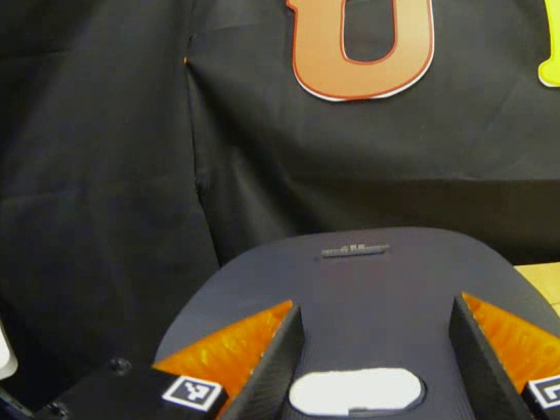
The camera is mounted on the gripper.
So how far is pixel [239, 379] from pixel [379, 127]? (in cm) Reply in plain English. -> Straight line: 47.3 centimeters.
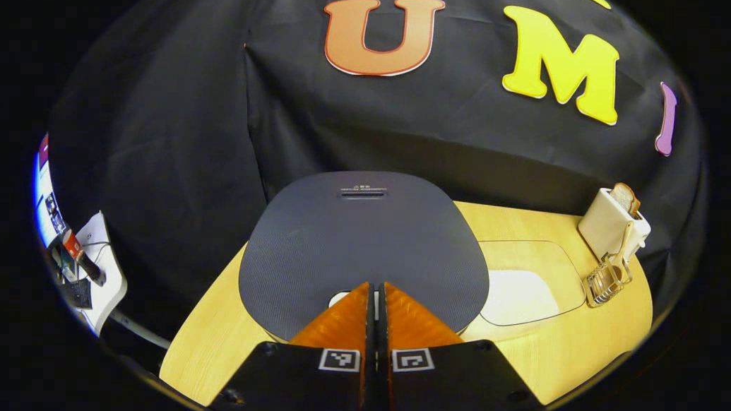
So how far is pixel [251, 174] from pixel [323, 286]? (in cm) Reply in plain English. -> Straight line: 65.3 centimeters.
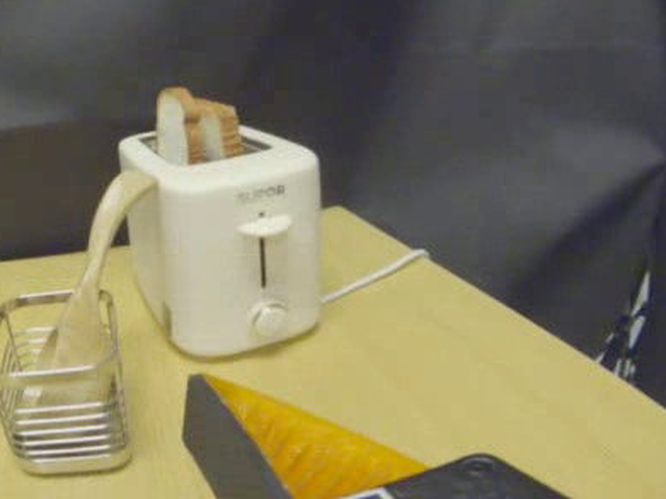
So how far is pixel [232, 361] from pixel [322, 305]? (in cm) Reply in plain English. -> Straight line: 11.9 centimeters.
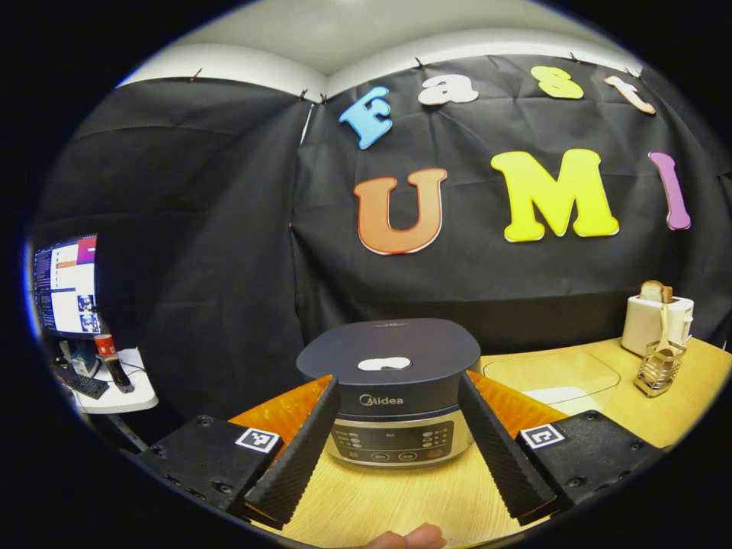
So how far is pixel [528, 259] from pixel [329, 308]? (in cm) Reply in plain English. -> Straight line: 62.8 centimeters.
